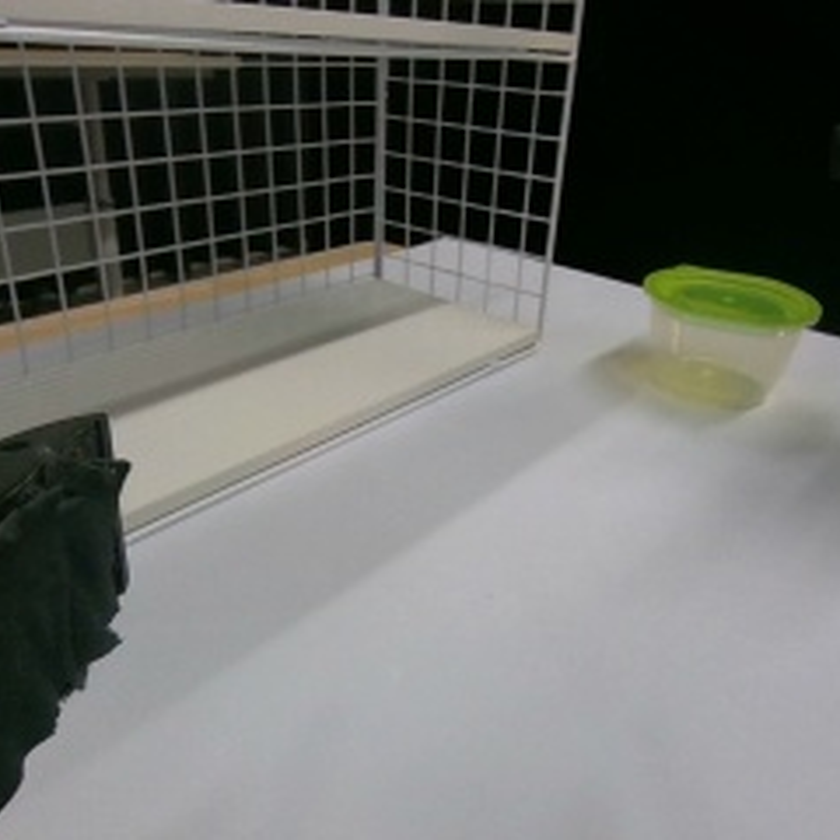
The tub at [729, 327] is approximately 7.9 cm in width.
